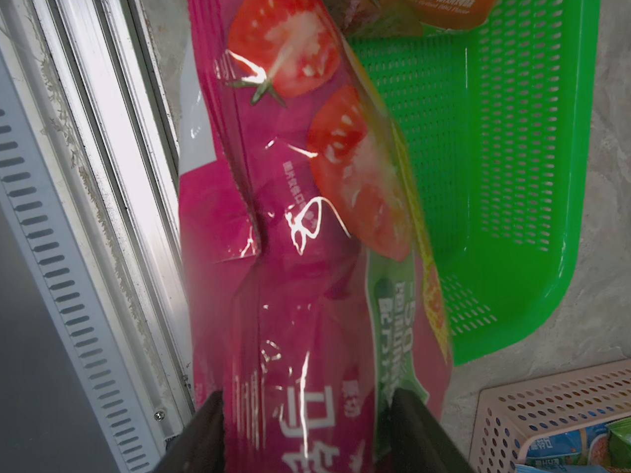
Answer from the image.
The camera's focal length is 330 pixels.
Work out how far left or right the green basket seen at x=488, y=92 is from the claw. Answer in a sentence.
Measured sideways from the fingers, the position of the green basket seen at x=488, y=92 is 6 in right.
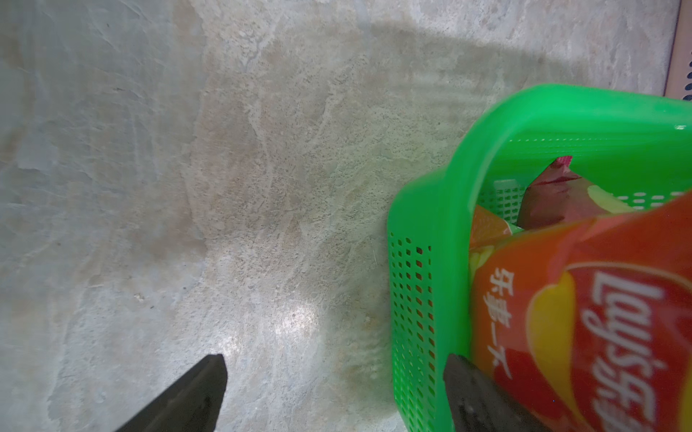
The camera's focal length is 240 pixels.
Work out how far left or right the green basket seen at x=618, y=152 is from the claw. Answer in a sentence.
Measured sideways from the fingers, the position of the green basket seen at x=618, y=152 is 8 in right.
